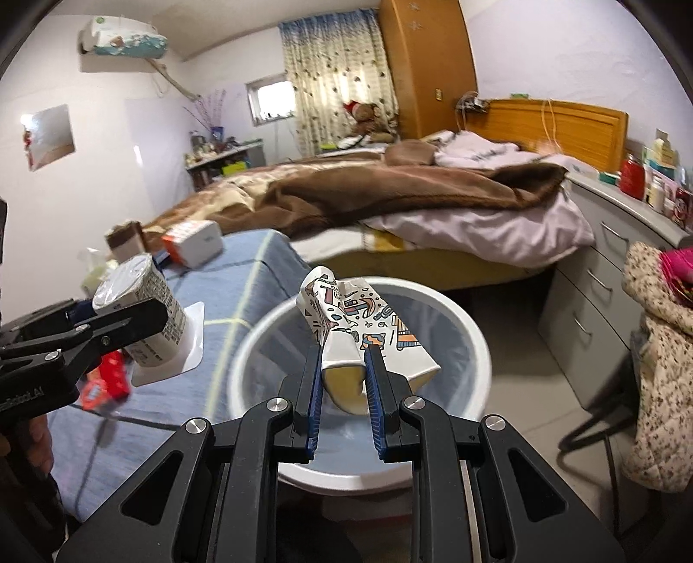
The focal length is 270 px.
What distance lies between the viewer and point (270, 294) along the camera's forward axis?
402 millimetres

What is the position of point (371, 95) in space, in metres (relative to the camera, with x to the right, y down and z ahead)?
(0.309, -1.857, 2.094)

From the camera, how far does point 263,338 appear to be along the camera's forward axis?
27.8cm

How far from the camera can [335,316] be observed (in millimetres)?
129

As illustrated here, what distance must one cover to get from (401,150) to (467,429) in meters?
1.078

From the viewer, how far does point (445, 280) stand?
0.676m

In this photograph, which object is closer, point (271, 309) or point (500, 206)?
point (271, 309)

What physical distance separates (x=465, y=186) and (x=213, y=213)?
0.806 meters

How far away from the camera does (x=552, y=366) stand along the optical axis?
62.8cm

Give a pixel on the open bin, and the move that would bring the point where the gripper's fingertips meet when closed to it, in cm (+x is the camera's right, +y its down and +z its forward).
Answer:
[471, 346], offset (11.7, 1.6, 8.5)

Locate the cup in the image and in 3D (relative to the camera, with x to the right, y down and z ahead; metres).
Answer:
[170, 331], at (-0.092, 0.024, 0.123)

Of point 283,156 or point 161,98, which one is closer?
point 161,98

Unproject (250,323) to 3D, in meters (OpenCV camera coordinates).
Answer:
(-0.113, 0.045, 0.321)

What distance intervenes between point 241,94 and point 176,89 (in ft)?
2.356

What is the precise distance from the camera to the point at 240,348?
0.850ft

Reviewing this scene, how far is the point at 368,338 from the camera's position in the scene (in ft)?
0.444

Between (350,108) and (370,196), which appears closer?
(370,196)

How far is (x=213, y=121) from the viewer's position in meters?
2.223

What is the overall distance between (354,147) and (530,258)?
6.638ft

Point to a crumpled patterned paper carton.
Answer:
(359, 328)
